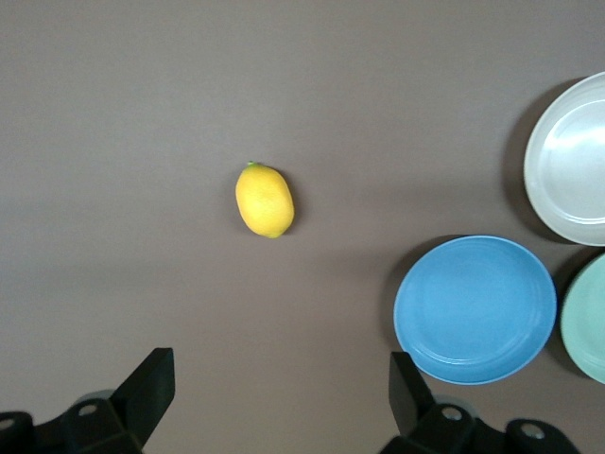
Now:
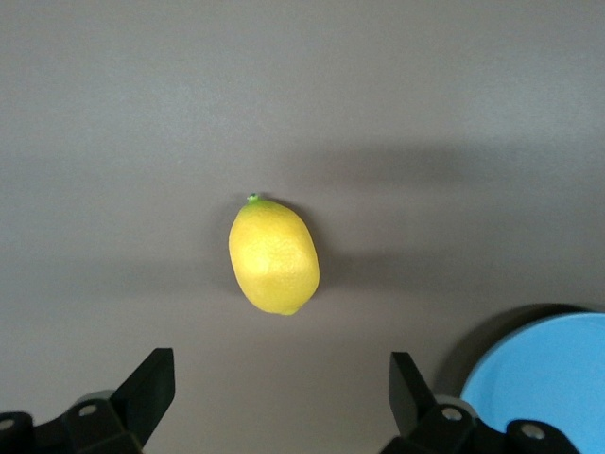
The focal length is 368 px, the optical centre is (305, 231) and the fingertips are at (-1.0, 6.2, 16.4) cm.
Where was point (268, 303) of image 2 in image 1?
[260, 227]
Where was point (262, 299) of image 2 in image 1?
[256, 224]
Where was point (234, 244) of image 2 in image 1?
[239, 190]
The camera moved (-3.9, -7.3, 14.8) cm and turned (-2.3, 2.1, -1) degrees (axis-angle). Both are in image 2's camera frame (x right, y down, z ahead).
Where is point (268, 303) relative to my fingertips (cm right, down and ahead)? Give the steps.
Match in image 1: (260, 227)
Lens distortion: small
Corrected for the turn = (260, 227) rotated by (2.3, -2.1, 1) degrees = (246, 211)
Disparity in y = 211 − 303 = -92 px
Pixels from centre = 211 − 231 = -20 px
Depth = (focal length × move down − pixels from centre × move ahead) ÷ disparity = (368 × (-7.3) − (-20) × 14.8) ÷ (-92) = (-2686.4 − (-296)) ÷ (-92) = -2390.4 ÷ (-92) = 26.0 cm
Right of the camera = (x − centre x) × depth ÷ focal length = (268 − 305) × 26.0 ÷ 368 = -2.6 cm
Down from the camera = (y − centre y) × depth ÷ focal length = (303 − 231) × 26.0 ÷ 368 = 5.1 cm
From the fingertips = (right, down, depth) − fingertips = (-2.6, 5.1, 26.0) − (-1.0, 6.2, 16.4) = (-1.6, -1.1, 9.6) cm
Would the fingertips close on that exact spot? no
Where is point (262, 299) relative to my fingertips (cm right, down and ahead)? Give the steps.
Match in image 1: (256, 224)
Lens distortion: small
Corrected for the turn = (256, 224) rotated by (2.3, -2.1, 1) degrees = (242, 208)
Disparity in y = 208 − 299 = -91 px
Pixels from centre = 208 − 231 = -23 px
Depth = (focal length × move down − pixels from centre × move ahead) ÷ disparity = (368 × (-7.3) − (-23) × 14.8) ÷ (-91) = (-2686.4 − (-340.4)) ÷ (-91) = -2346 ÷ (-91) = 25.8 cm
Right of the camera = (x − centre x) × depth ÷ focal length = (262 − 305) × 25.8 ÷ 368 = -3.0 cm
Down from the camera = (y − centre y) × depth ÷ focal length = (299 − 231) × 25.8 ÷ 368 = 4.8 cm
From the fingertips = (right, down, depth) − fingertips = (-3.0, 4.8, 25.8) − (-1.0, 6.2, 16.4) = (-2.0, -1.4, 9.4) cm
Would the fingertips close on that exact spot? no
